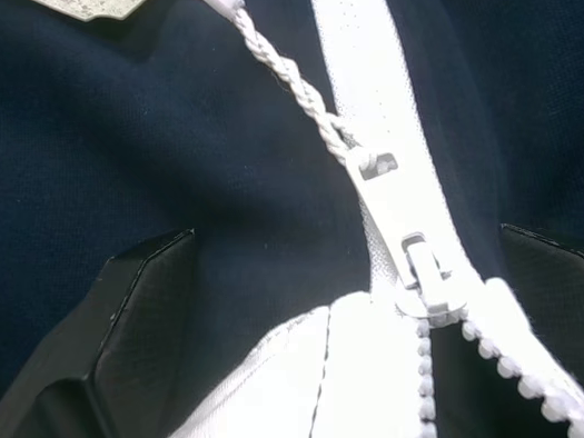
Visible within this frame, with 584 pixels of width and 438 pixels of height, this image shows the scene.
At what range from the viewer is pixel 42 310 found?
0.095 meters

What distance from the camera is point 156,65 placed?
0.105 meters

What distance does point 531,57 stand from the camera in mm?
103

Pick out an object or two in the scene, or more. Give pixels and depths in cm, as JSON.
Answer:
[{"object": "white zipper slider", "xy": [421, 277], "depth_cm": 7.9}]

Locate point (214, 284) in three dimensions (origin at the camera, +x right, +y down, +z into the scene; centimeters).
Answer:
(-1.8, 1.5, 10.0)

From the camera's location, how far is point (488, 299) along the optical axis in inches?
3.00

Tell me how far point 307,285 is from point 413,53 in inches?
2.41

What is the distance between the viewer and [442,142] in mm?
100

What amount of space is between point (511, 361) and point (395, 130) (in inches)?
2.01

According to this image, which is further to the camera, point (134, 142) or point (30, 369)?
point (134, 142)

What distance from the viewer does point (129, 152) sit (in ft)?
0.328

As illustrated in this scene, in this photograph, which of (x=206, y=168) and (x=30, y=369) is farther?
(x=206, y=168)

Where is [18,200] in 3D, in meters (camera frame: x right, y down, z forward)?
(-0.061, -0.004, 0.097)

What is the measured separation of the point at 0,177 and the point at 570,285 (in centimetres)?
11.9

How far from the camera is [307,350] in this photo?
0.255 feet

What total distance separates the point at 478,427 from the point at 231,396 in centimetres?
4.2

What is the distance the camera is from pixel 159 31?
0.108 metres
